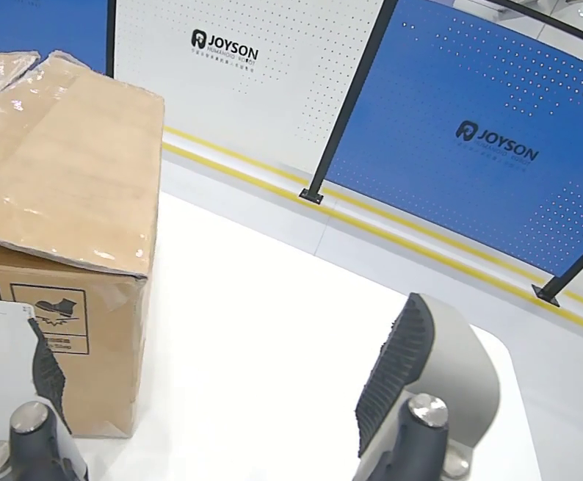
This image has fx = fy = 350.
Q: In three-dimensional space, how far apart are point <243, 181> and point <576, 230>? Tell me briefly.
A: Best guess: 1.81 m.
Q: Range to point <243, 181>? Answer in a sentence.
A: I'd say 2.19 m.
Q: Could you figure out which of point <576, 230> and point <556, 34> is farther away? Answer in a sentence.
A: Point <576, 230> lies farther out.
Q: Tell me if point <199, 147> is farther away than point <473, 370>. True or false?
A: True.
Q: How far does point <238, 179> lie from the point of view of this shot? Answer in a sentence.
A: It's about 2.18 m away.
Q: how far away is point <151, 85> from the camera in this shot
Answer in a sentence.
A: Point <151, 85> sits about 2.28 m away.
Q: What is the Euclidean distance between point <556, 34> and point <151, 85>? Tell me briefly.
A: Roughly 2.13 m.
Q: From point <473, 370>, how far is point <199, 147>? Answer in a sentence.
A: That's roughly 2.38 m.
